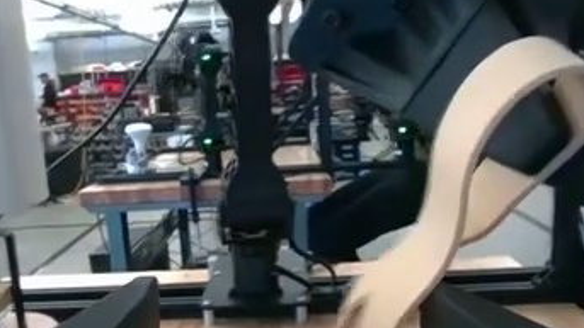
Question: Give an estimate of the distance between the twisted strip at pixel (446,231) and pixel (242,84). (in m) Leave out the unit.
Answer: 0.488

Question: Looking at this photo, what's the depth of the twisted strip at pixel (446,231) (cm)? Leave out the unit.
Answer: 10.1

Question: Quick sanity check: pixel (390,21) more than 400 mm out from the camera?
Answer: no

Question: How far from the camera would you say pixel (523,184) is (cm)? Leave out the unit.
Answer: 10.9

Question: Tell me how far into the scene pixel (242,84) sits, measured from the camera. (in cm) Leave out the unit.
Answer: 57.3

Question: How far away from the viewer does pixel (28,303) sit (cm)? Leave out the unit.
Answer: 67.0

